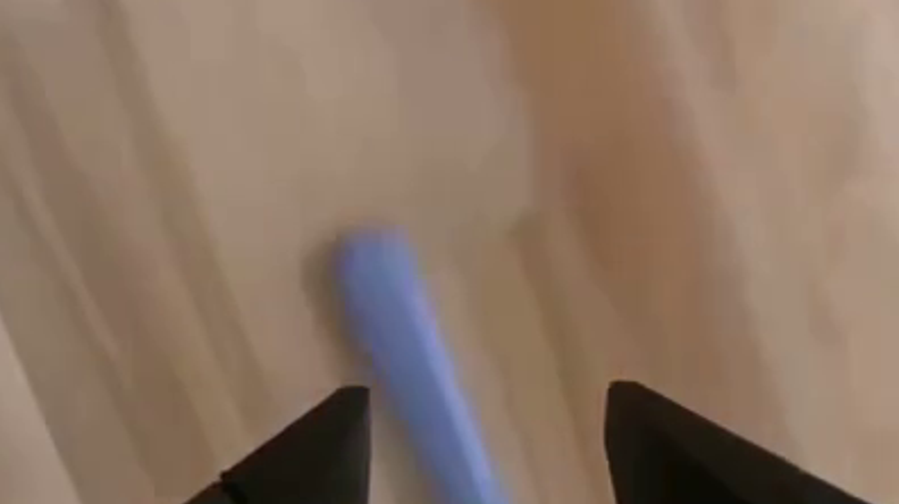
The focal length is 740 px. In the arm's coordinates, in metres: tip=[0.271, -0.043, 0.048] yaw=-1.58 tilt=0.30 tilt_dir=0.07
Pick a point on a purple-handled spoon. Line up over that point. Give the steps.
Purple-handled spoon: pixel (421, 414)
Spot straight below the gripper: (475, 350)
Error right in the image: about -0.013 m
Error up in the image: about -0.014 m
Image right, in the arm's axes = (cos(yaw), sin(yaw)) = (cos(-1.58), sin(-1.58)) = (-0.009, -1.000)
Image up, in the arm's axes = (-sin(yaw), cos(yaw)) = (1.000, -0.009)
Move = error right * image right + error up * image up = -0.013 * (-0.009, -1.000) + (-0.014) * (1.000, -0.009) = (-0.014, 0.013) m
Goal = tip + move = (0.271, -0.043) + (-0.014, 0.013) = (0.257, -0.030) m
Distance to move = sqrt((-0.014)^2 + 0.013^2) = 0.019 m
Lined up before the move (within 0.02 m)? 0.019 < 0.02, so yes
